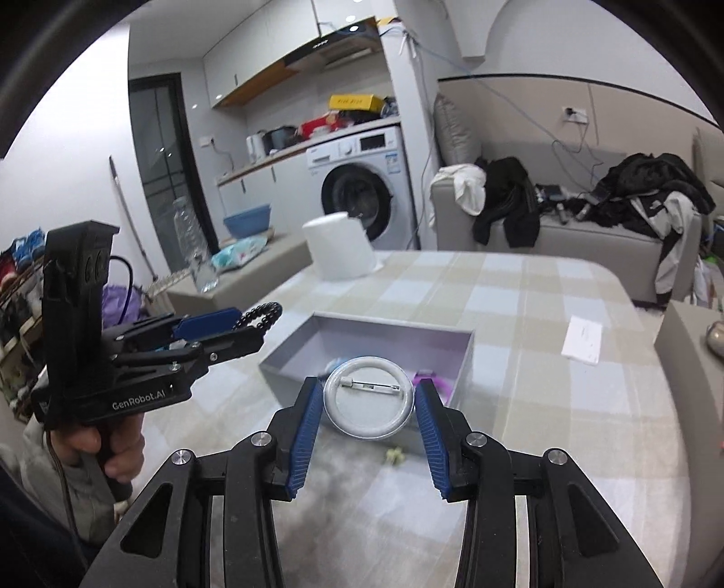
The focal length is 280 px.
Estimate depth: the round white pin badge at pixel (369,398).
12.4 centimetres
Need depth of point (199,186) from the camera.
185.5 centimetres
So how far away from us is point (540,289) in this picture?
38.2 centimetres
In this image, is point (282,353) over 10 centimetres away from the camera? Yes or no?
Yes
